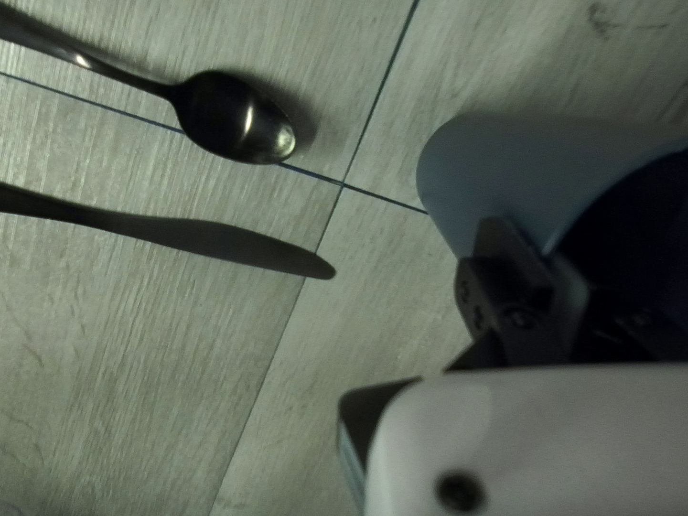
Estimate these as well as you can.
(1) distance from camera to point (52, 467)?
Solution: 33.6 cm
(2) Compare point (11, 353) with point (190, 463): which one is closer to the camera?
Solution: point (11, 353)
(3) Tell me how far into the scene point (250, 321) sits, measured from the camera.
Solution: 32.2 cm
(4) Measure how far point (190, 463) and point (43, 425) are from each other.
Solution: 10.1 cm
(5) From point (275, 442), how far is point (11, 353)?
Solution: 18.3 cm
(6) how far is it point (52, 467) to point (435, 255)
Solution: 29.3 cm
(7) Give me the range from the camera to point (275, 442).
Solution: 36.8 cm
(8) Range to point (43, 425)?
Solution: 32.1 cm
